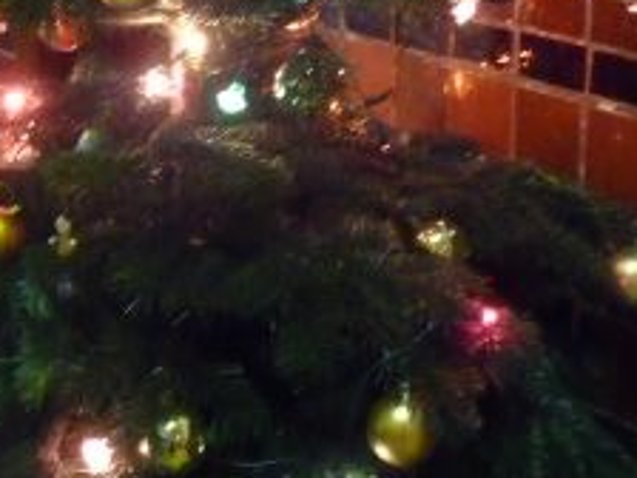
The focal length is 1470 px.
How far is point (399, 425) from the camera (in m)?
1.334
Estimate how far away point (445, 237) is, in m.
1.512
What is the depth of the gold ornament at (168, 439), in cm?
139.0
